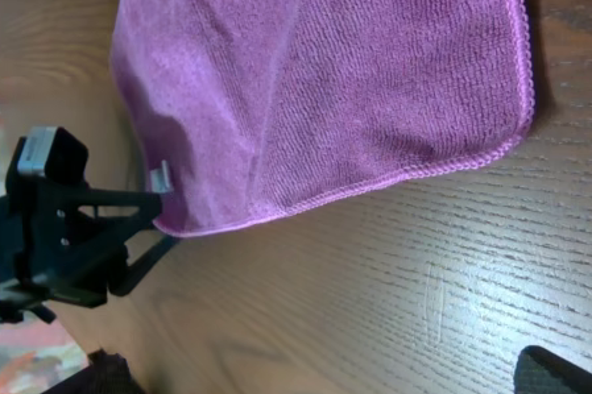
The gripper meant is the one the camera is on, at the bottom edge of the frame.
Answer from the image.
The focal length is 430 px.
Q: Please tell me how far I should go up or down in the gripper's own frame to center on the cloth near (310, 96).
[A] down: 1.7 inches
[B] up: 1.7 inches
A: [B] up: 1.7 inches
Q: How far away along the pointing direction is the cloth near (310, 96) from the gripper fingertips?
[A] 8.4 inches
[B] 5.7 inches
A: [B] 5.7 inches
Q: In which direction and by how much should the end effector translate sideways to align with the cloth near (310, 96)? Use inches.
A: Left: 0.1 inches.
